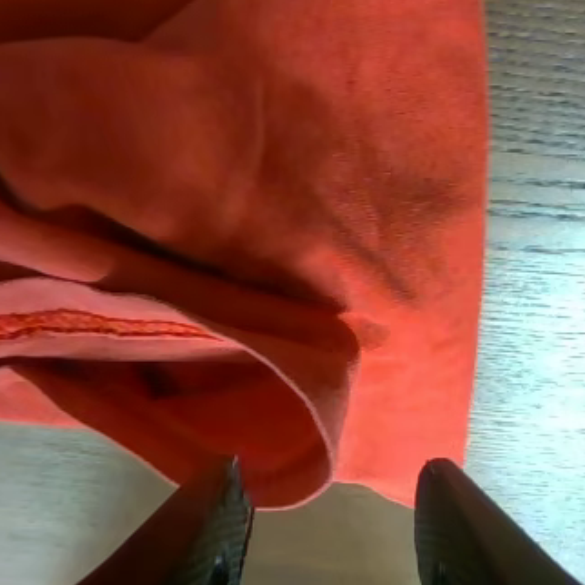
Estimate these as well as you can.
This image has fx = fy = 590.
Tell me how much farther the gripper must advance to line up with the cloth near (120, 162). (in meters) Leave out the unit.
0.068
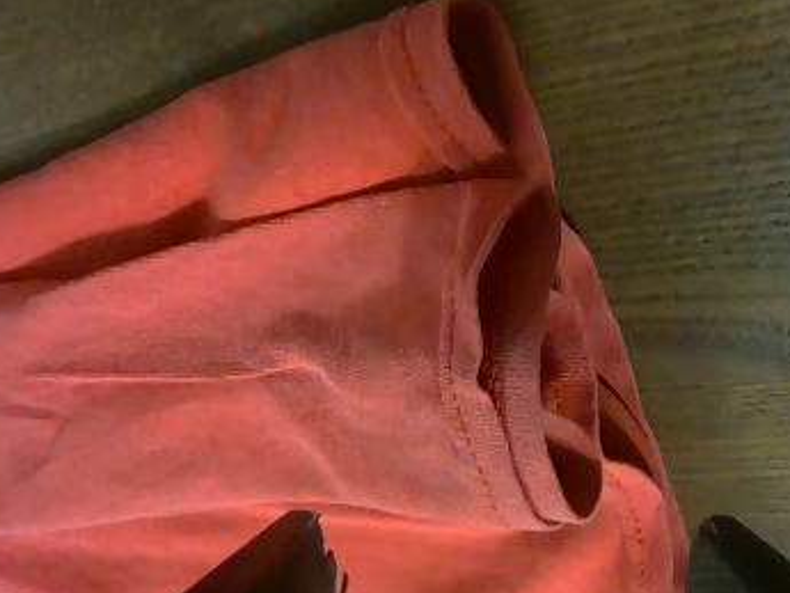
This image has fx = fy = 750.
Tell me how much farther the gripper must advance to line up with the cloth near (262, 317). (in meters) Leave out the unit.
0.073
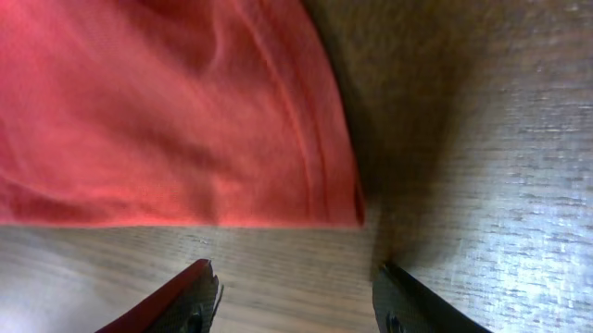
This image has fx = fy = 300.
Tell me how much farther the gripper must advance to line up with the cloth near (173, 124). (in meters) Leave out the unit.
0.027
